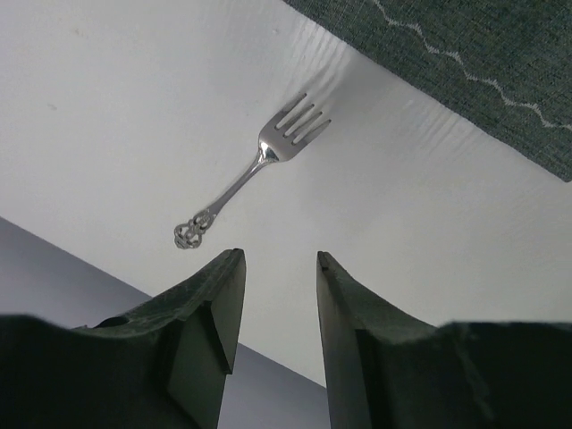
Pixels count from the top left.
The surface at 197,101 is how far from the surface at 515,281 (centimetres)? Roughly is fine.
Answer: ~24 centimetres
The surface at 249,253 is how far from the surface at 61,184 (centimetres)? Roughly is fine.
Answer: ~19 centimetres
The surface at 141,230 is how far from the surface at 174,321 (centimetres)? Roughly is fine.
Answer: ~28 centimetres
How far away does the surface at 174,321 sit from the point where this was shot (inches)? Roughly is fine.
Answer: ~3 inches
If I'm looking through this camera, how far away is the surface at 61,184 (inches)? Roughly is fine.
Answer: ~13 inches
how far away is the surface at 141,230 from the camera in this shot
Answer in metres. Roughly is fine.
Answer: ~0.33 metres
